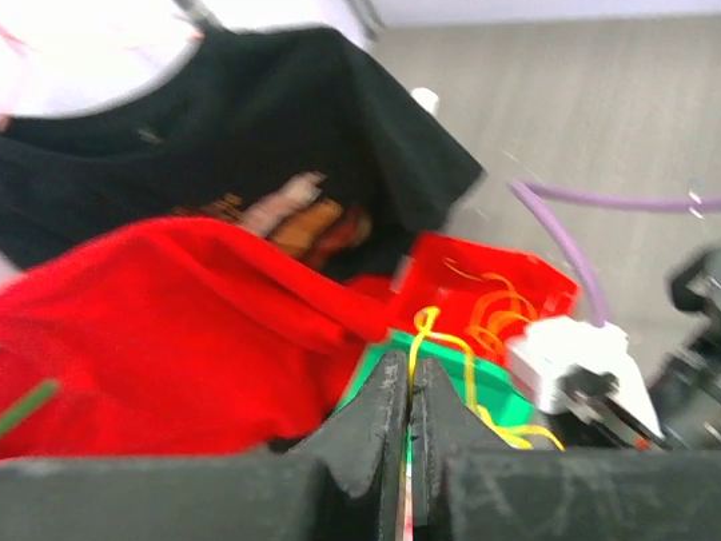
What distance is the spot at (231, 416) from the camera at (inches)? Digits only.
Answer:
21.8
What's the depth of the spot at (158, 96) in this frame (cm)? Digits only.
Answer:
48.9
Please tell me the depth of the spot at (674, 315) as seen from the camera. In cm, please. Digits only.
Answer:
56.8
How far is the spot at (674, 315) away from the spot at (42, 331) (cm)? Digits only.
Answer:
56.1
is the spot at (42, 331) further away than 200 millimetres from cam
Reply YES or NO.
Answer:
YES
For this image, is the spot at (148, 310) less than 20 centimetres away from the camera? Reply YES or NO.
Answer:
NO
